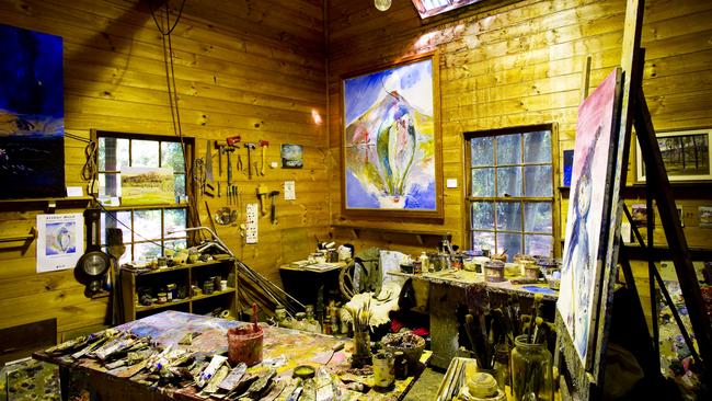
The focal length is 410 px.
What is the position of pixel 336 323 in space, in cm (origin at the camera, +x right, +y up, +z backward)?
(-21, -136, -455)

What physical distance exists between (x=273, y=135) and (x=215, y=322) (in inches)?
120

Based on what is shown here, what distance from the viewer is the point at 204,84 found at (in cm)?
443

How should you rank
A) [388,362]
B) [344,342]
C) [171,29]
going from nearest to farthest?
[388,362], [344,342], [171,29]

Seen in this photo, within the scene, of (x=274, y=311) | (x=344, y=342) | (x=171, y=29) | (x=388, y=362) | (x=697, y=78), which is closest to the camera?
(x=388, y=362)

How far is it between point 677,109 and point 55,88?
507 centimetres

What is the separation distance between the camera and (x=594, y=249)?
121 centimetres

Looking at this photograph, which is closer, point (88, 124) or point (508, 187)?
point (88, 124)

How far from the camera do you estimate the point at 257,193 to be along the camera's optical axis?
15.9ft

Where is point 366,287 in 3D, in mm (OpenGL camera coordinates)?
(119, -997, -4738)

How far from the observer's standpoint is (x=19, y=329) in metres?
3.16

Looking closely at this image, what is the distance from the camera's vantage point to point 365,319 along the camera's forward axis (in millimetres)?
1894

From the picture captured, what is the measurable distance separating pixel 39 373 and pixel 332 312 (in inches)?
101

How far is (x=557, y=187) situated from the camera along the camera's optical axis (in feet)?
13.0

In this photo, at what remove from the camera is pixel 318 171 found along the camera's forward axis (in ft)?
18.6

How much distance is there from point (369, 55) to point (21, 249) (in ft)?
13.7

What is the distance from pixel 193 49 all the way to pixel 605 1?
3997 mm

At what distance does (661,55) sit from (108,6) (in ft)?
15.8

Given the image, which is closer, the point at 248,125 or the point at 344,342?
the point at 344,342

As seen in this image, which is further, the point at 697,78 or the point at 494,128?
the point at 494,128

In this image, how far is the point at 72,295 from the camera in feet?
11.3

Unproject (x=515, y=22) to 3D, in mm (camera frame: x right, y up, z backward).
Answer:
(1619, 1808, -4203)

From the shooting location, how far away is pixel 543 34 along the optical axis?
4043mm
